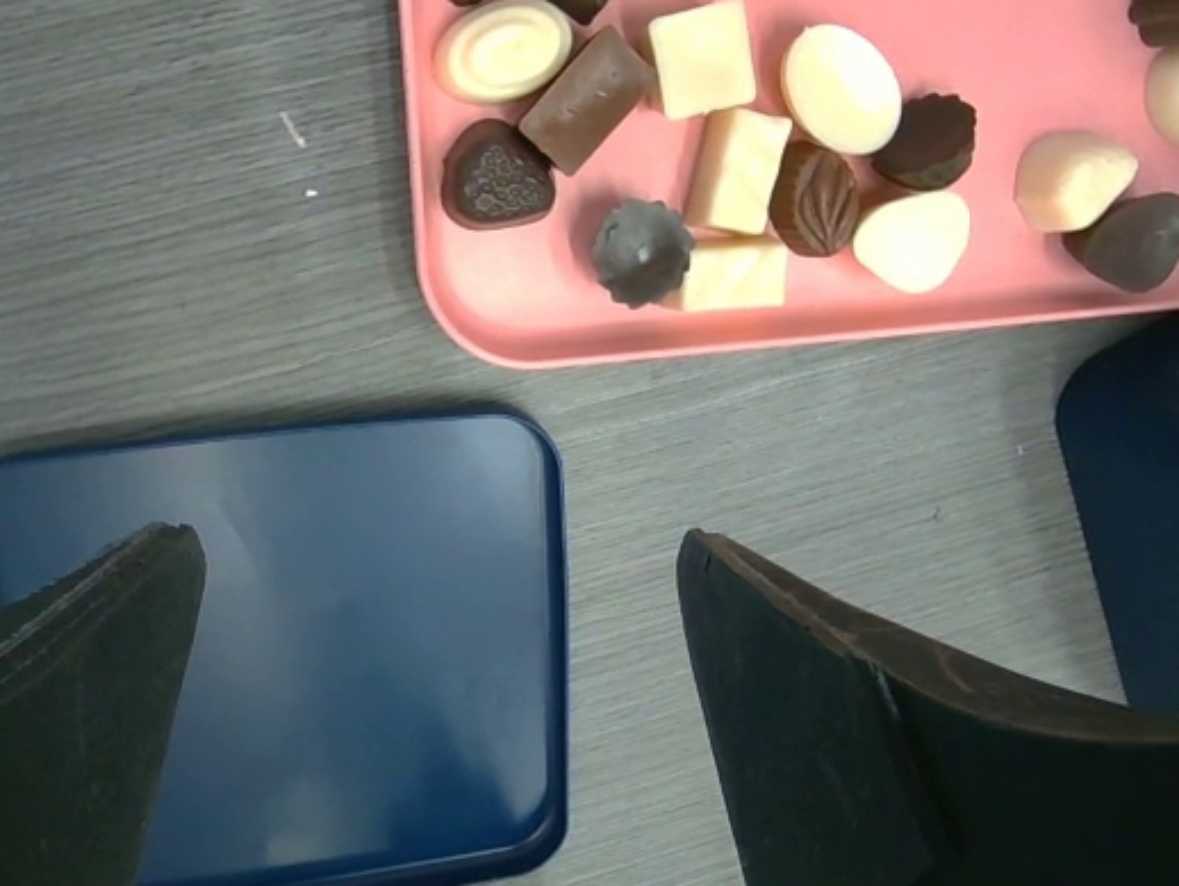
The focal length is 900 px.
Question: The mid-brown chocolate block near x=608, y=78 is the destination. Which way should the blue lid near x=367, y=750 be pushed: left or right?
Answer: right

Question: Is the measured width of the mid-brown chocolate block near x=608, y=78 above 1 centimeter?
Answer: yes

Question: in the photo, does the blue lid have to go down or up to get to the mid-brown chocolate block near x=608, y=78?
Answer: up

